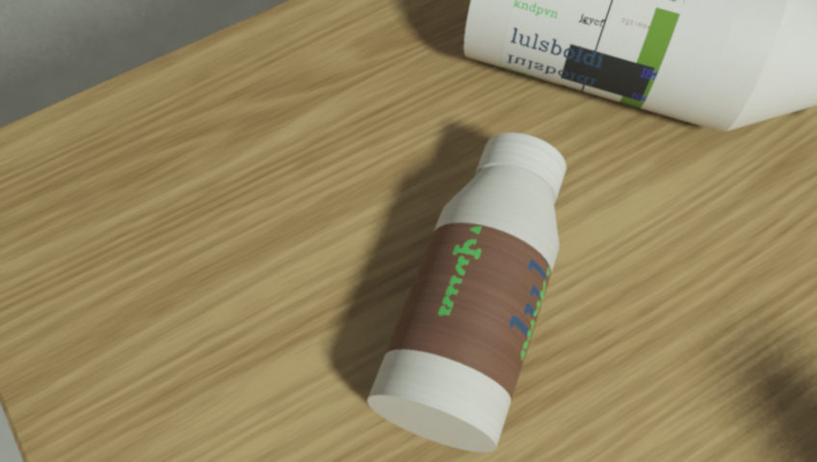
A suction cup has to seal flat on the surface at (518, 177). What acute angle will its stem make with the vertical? 22 degrees.
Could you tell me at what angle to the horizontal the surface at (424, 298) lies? 43 degrees.
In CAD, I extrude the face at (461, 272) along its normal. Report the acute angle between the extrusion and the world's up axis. 17 degrees.
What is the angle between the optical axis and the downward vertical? 27 degrees.
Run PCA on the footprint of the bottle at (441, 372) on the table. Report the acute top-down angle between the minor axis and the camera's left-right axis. 19 degrees.
